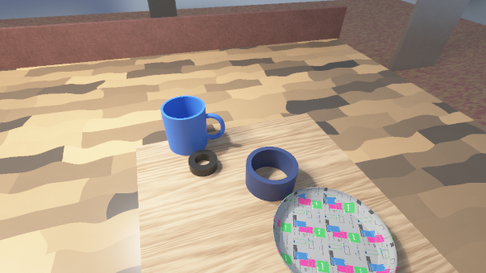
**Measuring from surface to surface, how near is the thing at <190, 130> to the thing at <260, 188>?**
8.7 cm

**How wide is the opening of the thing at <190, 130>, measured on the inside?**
8.0 cm

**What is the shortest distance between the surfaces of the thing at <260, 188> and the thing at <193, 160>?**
6.1 cm

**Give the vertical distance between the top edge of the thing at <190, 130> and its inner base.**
9.3 cm

